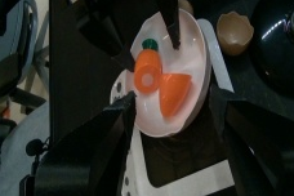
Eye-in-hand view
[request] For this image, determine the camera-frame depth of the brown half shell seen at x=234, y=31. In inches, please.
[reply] 8
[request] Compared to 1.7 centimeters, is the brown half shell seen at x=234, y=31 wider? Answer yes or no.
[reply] yes
